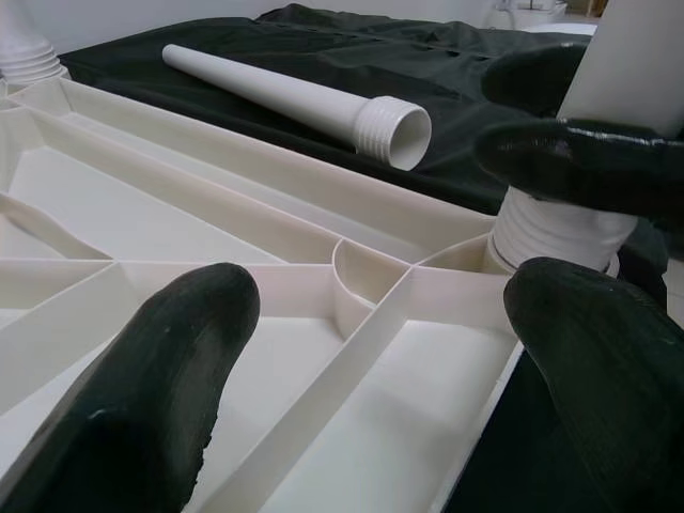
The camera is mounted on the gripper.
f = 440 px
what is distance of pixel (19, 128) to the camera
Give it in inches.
Depth: 12.2 inches.

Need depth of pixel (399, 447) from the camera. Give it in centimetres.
13.9 centimetres or so.

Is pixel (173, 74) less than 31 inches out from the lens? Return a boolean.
True

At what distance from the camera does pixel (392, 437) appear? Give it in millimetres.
142 millimetres, roughly.

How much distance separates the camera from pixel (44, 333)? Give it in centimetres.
Roughly 16.3 centimetres from the viewpoint.

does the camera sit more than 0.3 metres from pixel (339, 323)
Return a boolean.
False

